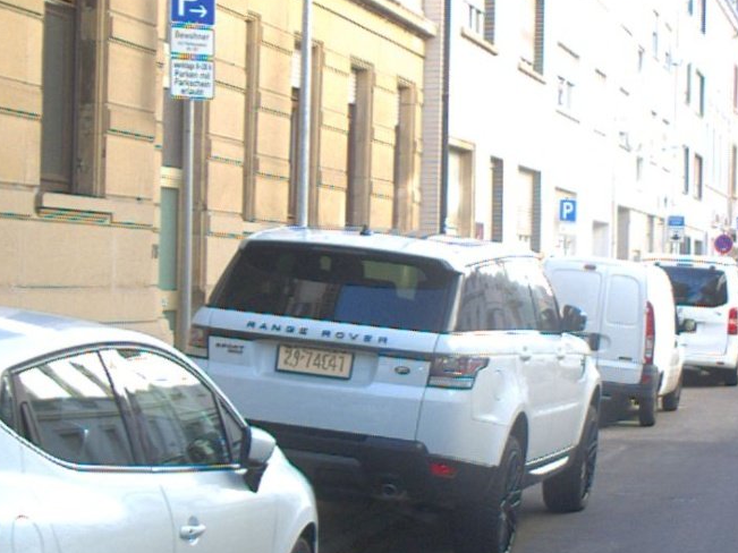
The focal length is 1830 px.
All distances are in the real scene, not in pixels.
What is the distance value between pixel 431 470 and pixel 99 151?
513 cm

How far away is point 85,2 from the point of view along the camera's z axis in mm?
13999

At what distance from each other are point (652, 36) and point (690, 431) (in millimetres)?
34365

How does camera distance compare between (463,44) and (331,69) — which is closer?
(331,69)

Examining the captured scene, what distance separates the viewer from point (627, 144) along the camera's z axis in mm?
47703

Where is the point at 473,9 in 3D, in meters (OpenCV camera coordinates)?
(1.66, -4.09, 29.54)

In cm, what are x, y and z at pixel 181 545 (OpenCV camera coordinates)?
(-62, 84, 597)

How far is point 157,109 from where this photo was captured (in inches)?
588

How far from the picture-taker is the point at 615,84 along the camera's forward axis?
44.9 metres

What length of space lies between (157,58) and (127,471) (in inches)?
374

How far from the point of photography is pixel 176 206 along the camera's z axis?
1680 cm

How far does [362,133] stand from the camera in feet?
78.6

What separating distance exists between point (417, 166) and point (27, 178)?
13937mm

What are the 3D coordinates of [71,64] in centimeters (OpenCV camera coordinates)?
(-227, -155, 1393)

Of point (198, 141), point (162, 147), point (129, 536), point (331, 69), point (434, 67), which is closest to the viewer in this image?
point (129, 536)

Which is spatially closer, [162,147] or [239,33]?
[162,147]

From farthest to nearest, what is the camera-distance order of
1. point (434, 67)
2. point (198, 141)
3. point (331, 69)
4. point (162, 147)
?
point (434, 67)
point (331, 69)
point (198, 141)
point (162, 147)

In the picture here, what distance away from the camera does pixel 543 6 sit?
34.5 metres

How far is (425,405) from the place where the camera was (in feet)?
32.5

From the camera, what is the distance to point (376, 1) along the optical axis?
23.3m

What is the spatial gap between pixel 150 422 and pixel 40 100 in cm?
723

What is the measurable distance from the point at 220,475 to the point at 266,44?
13.6 meters

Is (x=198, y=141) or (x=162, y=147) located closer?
(x=162, y=147)
